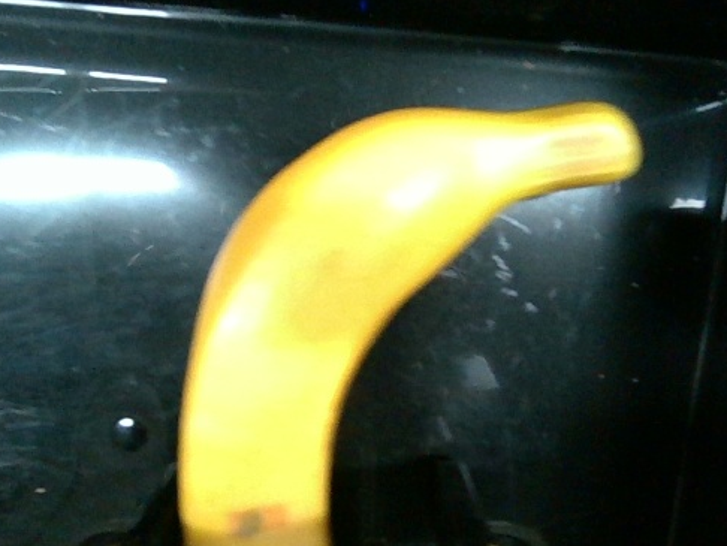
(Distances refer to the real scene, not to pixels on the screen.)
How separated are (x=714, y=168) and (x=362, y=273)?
10.0 centimetres

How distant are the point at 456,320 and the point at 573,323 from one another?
0.101 feet

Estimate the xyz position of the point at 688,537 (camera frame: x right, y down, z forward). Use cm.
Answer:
(8.9, 7.2, 15.5)

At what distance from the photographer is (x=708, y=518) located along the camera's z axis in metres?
0.152

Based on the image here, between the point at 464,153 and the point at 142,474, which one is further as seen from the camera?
the point at 142,474

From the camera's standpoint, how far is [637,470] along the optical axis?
15.6 centimetres

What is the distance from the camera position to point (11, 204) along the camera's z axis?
0.480 ft

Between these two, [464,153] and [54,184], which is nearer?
[464,153]

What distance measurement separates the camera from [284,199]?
117 mm

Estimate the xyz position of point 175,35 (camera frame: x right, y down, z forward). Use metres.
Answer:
(-0.046, -0.059, 0.143)

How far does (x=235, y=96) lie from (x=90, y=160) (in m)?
0.040

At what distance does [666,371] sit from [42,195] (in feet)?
0.555

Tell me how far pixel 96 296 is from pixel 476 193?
9.9 centimetres

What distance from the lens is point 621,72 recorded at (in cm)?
14.7

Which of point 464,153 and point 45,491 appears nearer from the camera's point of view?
point 464,153

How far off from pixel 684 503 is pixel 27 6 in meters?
0.213

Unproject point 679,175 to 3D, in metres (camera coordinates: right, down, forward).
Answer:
(0.081, -0.025, 0.150)

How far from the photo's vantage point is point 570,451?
0.155 meters

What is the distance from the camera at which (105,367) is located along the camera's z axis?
0.493ft

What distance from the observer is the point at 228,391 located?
0.112 meters

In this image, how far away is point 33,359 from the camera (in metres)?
0.150
